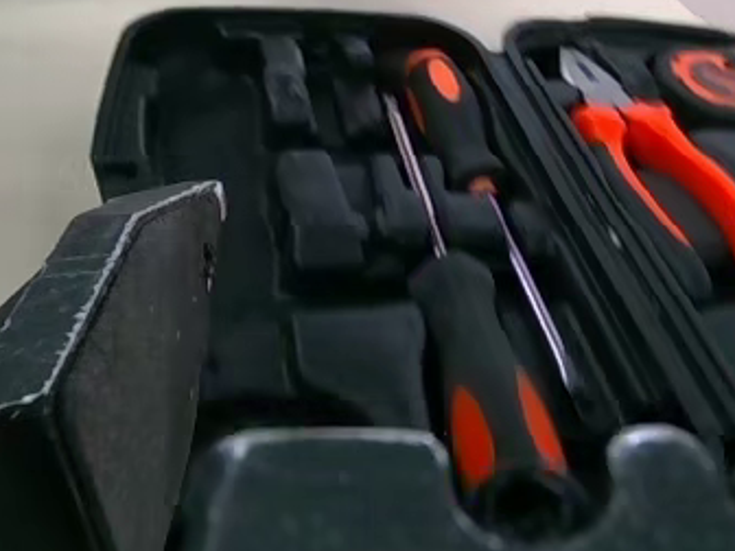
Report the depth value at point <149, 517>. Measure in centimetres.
Approximately 7.6 cm.

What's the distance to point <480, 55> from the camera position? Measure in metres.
It's roughly 0.336 m from the lens.

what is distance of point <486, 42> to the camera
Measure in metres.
Estimated at 0.408 m.

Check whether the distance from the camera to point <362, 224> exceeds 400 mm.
No

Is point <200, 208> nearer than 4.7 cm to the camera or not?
No

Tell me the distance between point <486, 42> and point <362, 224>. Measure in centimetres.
The distance is about 18.7 cm.

